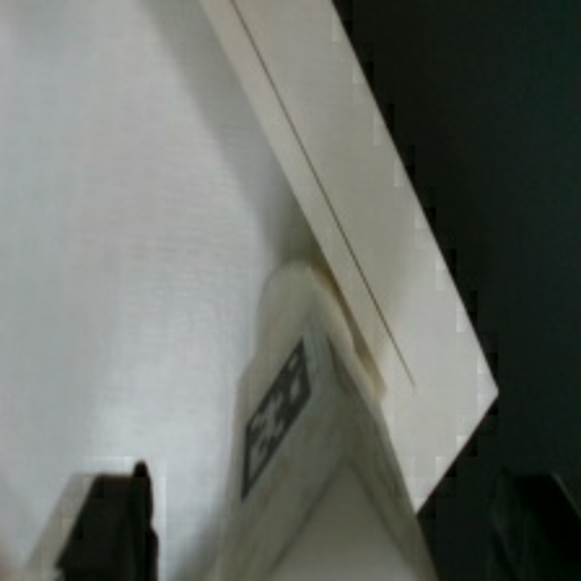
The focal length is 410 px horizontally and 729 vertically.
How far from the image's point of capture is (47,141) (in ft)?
0.454

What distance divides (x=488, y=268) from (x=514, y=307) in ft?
0.048

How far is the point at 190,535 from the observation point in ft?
0.535

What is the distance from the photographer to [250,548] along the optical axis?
73 mm

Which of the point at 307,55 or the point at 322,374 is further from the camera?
the point at 307,55

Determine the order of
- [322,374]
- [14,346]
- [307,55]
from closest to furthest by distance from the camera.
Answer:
[322,374] → [307,55] → [14,346]

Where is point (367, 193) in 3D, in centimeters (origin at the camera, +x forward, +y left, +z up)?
(12.2, -2.1, 1.5)

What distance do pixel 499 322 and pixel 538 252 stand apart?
0.067ft

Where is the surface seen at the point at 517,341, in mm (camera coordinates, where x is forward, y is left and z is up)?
(162, -88, -12)

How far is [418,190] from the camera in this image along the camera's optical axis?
15.1cm

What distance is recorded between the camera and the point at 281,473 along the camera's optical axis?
3.03 inches

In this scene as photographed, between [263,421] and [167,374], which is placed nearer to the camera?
[263,421]

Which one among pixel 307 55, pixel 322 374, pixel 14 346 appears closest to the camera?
pixel 322 374

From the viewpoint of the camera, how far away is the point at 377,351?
12.9 centimetres

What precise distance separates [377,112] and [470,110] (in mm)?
50

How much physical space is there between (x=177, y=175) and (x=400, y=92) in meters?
0.080

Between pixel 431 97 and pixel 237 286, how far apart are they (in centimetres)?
7.9

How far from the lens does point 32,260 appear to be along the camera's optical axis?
144 millimetres

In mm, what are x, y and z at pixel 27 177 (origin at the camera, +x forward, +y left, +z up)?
(140, 91, 21)

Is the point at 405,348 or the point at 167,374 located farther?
the point at 167,374

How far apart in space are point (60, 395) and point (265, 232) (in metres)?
0.083

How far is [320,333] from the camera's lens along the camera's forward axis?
9.8cm

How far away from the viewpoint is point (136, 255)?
146mm
